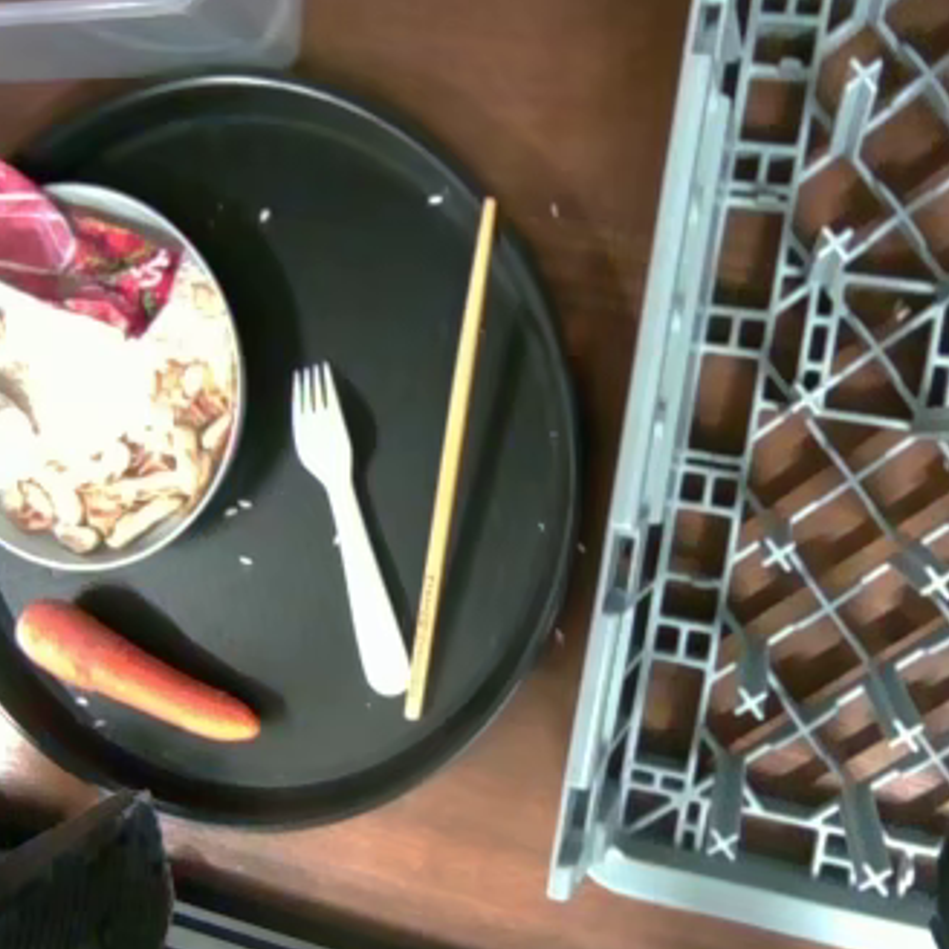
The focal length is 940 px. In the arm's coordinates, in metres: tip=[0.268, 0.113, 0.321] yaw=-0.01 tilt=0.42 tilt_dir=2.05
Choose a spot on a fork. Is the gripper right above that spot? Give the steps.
Fork: pixel (319, 432)
Where the gripper would land: (708, 540)
Error right in the image ≈ -0.182 m
Error up in the image ≈ 0.047 m
Image right, in the arm's axes = (cos(yaw), sin(yaw)) = (cos(-0.01), sin(-0.01)) = (1.000, -0.010)
Image up, in the arm's axes = (-sin(yaw), cos(yaw)) = (0.010, 1.000)
Move = error right * image right + error up * image up = -0.182 * (1.000, -0.010) + 0.047 * (0.010, 1.000) = (-0.182, 0.049) m
Target = tip + move = (0.268, 0.113) + (-0.182, 0.049) = (0.086, 0.162) m
Distance to move = sqrt((-0.182)^2 + 0.049^2) = 0.188 m
Lined up (within 0.02 m)? 0.188 >= 0.02, so no
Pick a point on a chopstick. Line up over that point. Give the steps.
Chopstick: pixel (487, 218)
Where the gripper would land: (708, 540)
Error right in the image ≈ -0.094 m
Error up in the image ≈ 0.138 m
Image right, in the arm's axes = (cos(yaw), sin(yaw)) = (cos(-0.01), sin(-0.01)) = (1.000, -0.010)
Image up, in the arm's axes = (-sin(yaw), cos(yaw)) = (0.010, 1.000)
Move = error right * image right + error up * image up = -0.094 * (1.000, -0.010) + 0.138 * (0.010, 1.000) = (-0.093, 0.139) m
Target = tip + move = (0.268, 0.113) + (-0.093, 0.139) = (0.175, 0.252) m
Distance to move = sqrt((-0.093)^2 + 0.139^2) = 0.167 m
Lined up to begin with (within 0.02 m)? 0.167 >= 0.02, so no
